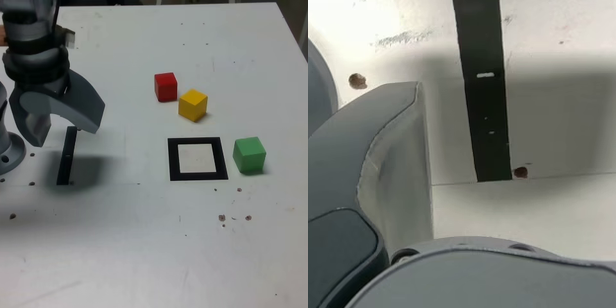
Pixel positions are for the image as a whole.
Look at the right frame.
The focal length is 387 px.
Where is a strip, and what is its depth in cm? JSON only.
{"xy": [480, 42], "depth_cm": 17.7}
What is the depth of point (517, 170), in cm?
21.6
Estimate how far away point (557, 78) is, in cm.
18.4
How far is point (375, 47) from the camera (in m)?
0.181
